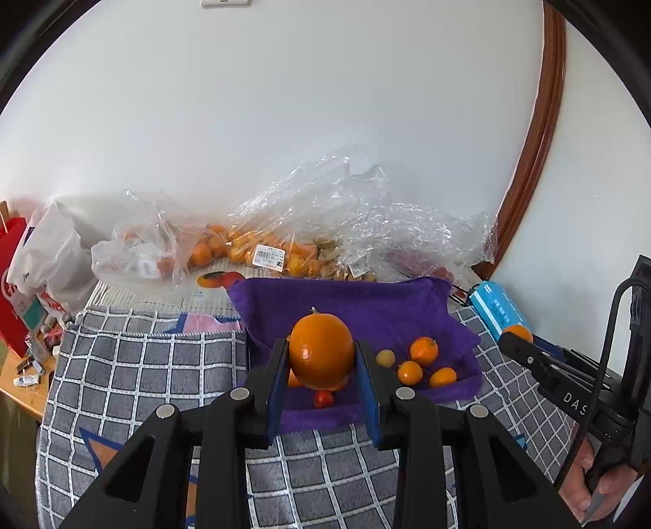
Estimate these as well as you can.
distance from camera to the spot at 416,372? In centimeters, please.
~29.4 cm
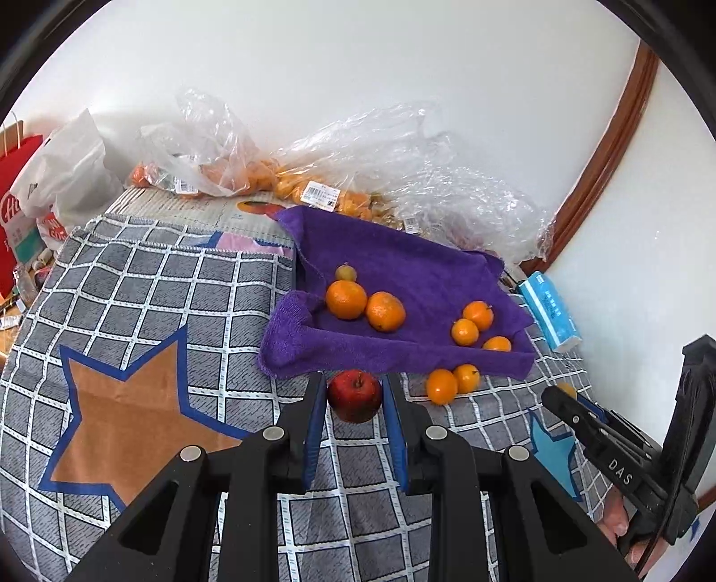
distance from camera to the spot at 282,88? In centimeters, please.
~33.8 cm
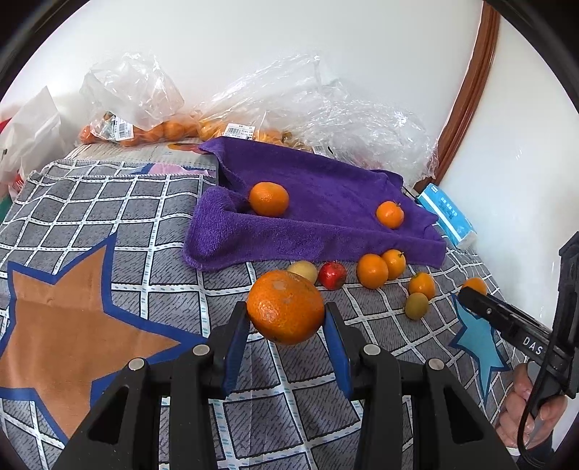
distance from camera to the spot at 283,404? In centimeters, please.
~10.3 cm
